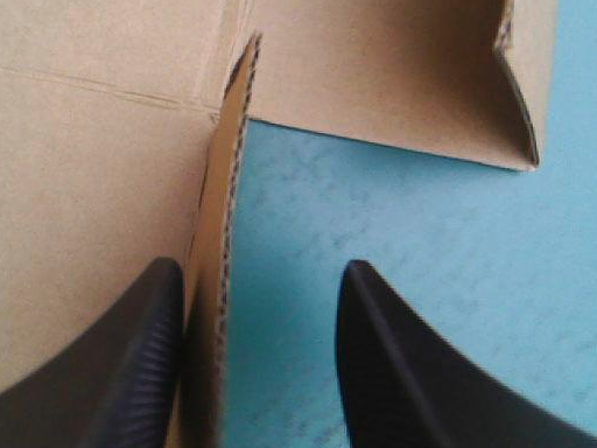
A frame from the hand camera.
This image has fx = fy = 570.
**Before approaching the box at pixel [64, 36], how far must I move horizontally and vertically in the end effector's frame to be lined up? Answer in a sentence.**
To line the gripper up with the box at pixel [64, 36] in its own frame, it should move 6.5 centimeters left and 4.0 centimeters up.

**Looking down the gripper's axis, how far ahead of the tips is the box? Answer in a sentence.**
Ignoring sideways offset, the box is ahead of the fingertips along the approach axis by 9.0 centimeters.

